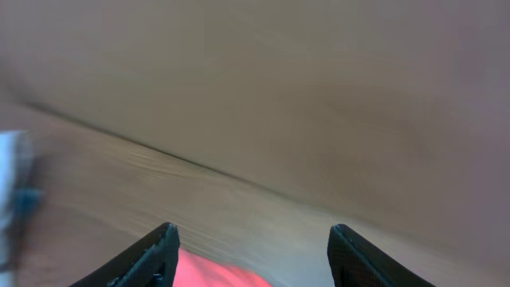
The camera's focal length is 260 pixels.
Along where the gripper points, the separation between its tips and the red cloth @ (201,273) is 202 mm.
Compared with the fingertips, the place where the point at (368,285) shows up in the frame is lower.
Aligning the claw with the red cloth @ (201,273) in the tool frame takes 80 mm left and 275 mm down.
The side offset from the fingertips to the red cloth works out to 80 mm left.
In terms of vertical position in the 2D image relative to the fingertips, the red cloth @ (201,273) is further down.
